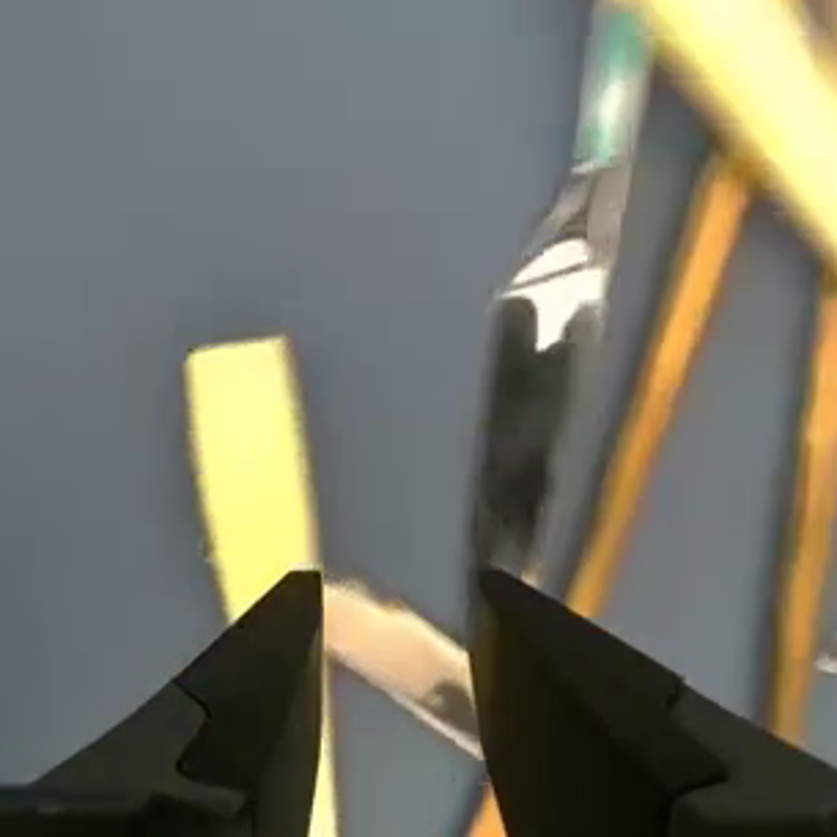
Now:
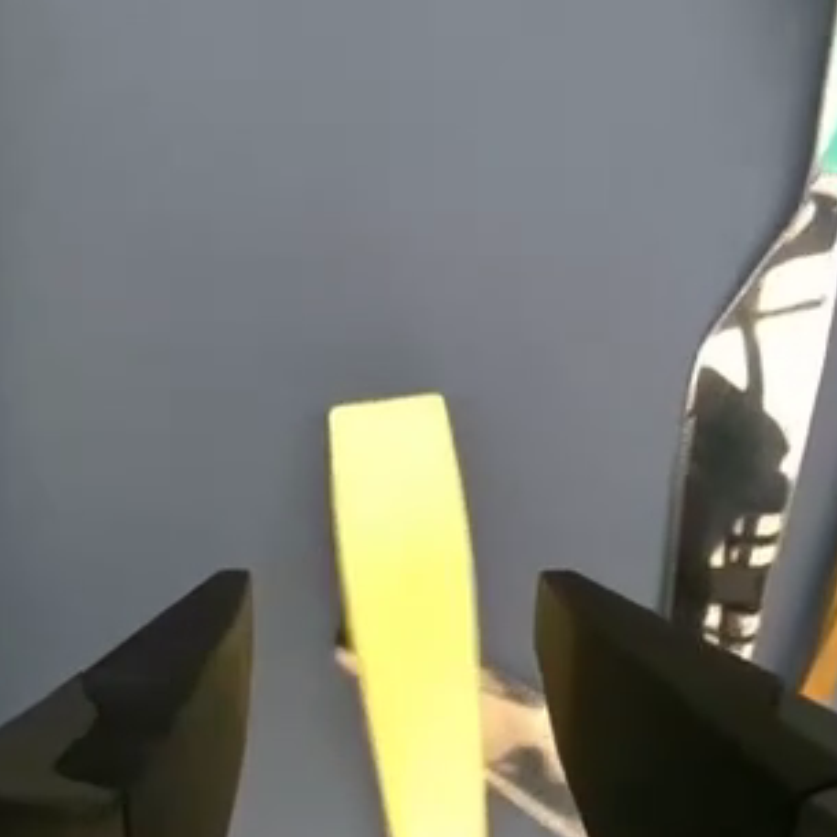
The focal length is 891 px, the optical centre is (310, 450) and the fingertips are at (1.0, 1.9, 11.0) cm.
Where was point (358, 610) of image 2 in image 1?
[218, 522]
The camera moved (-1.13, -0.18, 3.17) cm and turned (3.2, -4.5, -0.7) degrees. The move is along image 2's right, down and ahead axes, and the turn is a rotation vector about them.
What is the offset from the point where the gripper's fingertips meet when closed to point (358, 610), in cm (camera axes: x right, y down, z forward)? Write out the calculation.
Same point in image 1: (218, 522)
Lens distortion: small
With the camera's turn undone = (218, 522) rotated by (-3.2, 4.5, 0.7) degrees = (287, 571)
Parallax in x = 287 - 358 = -71 px
Pixels from centre = 287 - 310 = -23 px
Depth = (focal length × move right - pixels from centre × move ahead) / parallax = (891 × (-1.13) - (-23) × 3.17) / (-71) = (-1006.83 - (-72.91)) / (-71) = -933.92 / (-71) = 13.2 cm
Right of the camera = (x - centre x) × depth / focal length = (358 - 310) × 13.2 / 891 = 0.7 cm
Down from the camera = (y - centre y) × depth / focal length = (610 - 450) × 13.2 / 891 = 2.4 cm
Offset = (right, down, depth) - fingertips = (0.7, 2.4, 13.2) - (1.0, 1.9, 11.0) = (-0.3, 0.5, 2.2) cm
Between the fingers? no
